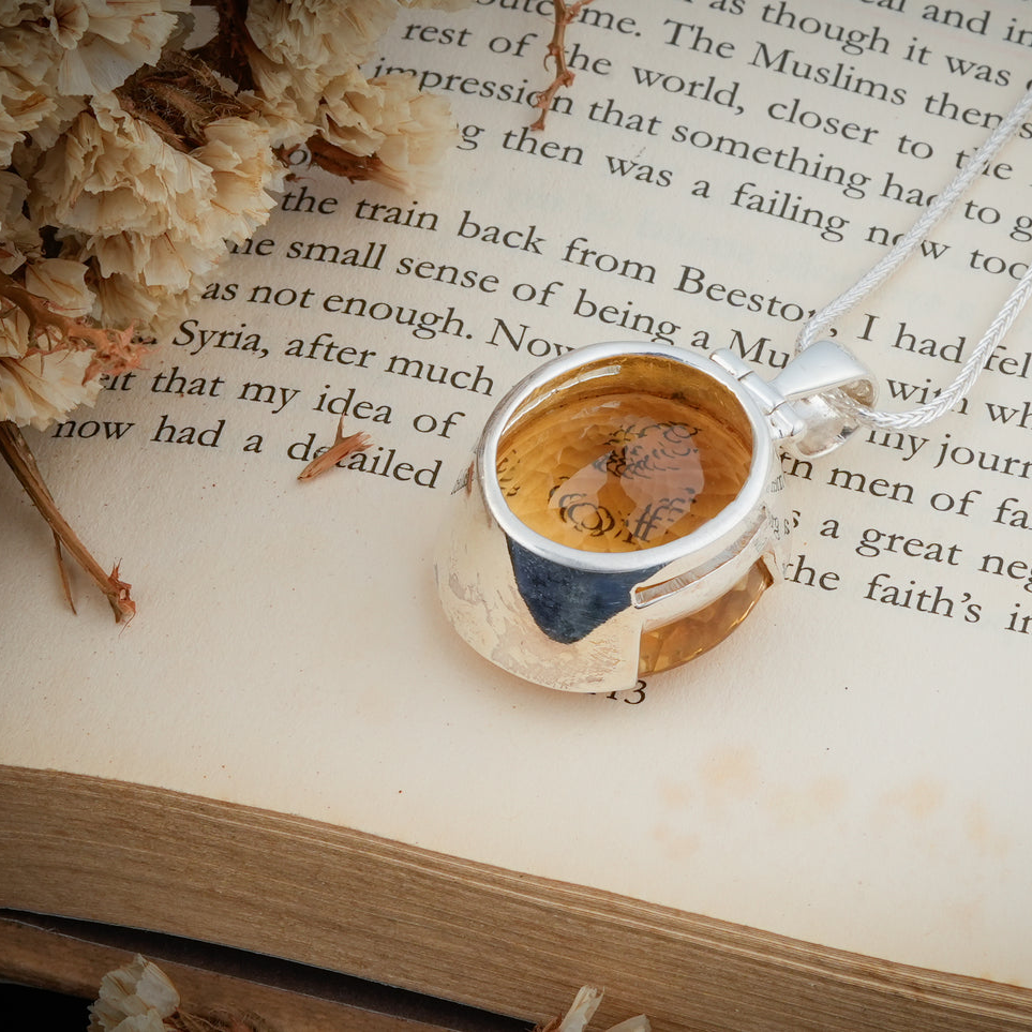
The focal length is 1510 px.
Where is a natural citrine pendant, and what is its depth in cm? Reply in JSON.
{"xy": [632, 507], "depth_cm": 12.1}
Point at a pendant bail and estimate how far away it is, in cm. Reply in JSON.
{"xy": [809, 395], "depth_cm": 12.2}
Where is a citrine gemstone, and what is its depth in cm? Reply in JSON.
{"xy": [636, 476], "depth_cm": 12.1}
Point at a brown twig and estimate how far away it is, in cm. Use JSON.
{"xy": [58, 520], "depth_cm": 12.1}
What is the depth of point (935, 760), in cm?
12.0
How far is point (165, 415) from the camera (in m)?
0.13
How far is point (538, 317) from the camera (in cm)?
13.7
